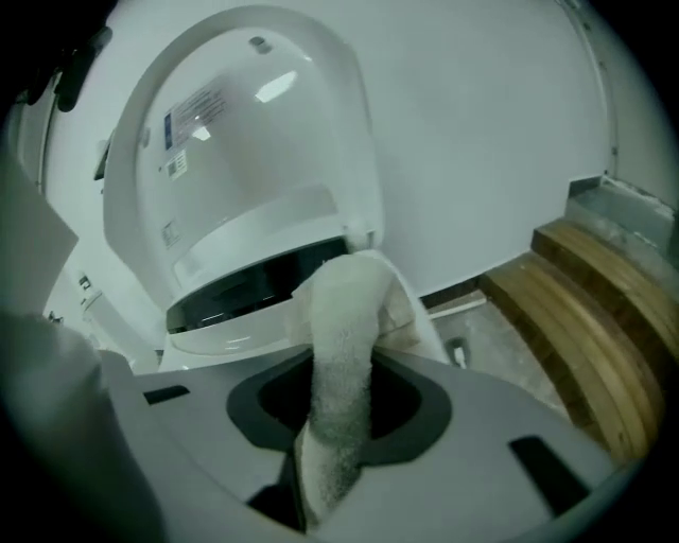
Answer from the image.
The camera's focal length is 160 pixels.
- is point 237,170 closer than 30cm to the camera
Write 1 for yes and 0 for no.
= 1
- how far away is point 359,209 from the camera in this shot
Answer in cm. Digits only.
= 17.0
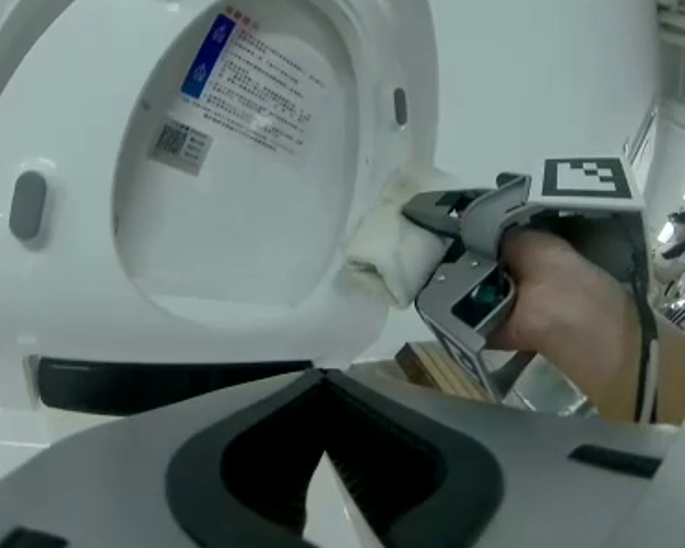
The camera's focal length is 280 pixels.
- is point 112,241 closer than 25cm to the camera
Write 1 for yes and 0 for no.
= 1
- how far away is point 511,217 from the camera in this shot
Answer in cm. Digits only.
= 14.3
